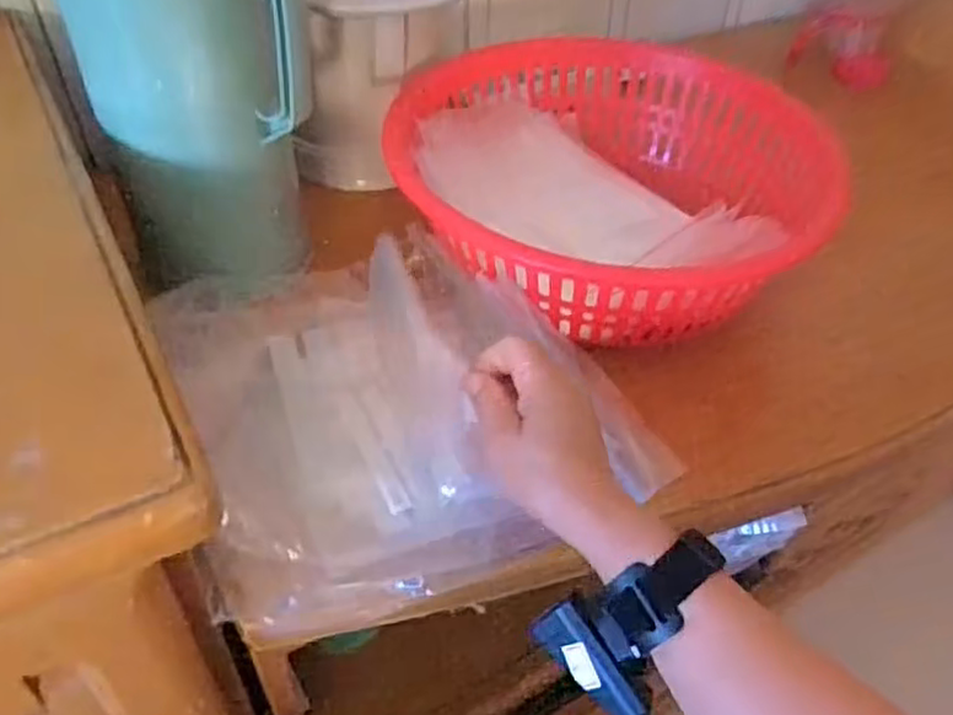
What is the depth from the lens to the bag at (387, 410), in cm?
53.6
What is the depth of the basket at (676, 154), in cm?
66.4
